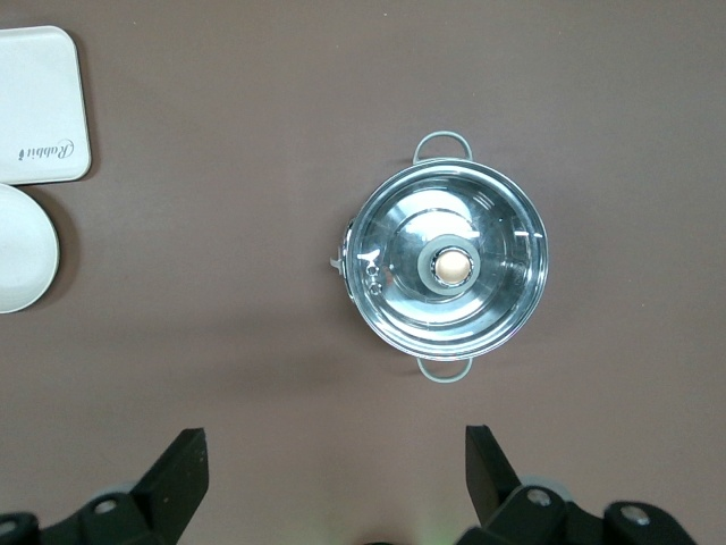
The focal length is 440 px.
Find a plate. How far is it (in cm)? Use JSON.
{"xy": [28, 239], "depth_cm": 67.4}
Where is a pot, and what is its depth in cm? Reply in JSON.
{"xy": [442, 261], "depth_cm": 46.9}
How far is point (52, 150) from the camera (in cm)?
65.9
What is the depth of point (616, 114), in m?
0.62
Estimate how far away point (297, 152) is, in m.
0.65
